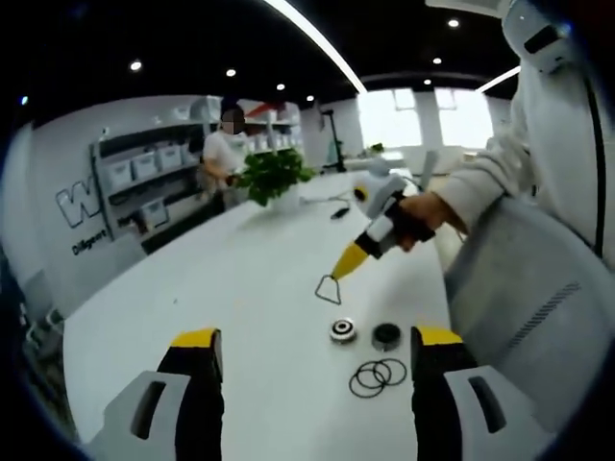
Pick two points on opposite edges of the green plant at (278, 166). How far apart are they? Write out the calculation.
Physical size: about 28.0 cm
Endpoints: (244, 187), (299, 155)
Size in pixels = sqrt((299 - 244)^2 + (187 - 155)^2) = 64 px
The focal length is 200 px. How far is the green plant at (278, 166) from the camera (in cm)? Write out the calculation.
Depth = focal length * physical size / size in pixels = 200 * 28.0 / 64 = 87.5 cm
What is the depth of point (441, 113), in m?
3.602
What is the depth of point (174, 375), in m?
0.053
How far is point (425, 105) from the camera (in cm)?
369.4
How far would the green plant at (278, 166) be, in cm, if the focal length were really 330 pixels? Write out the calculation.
Depth = focal length * physical size / size in pixels = 330 * 28.0 / 64 = 144.4 cm
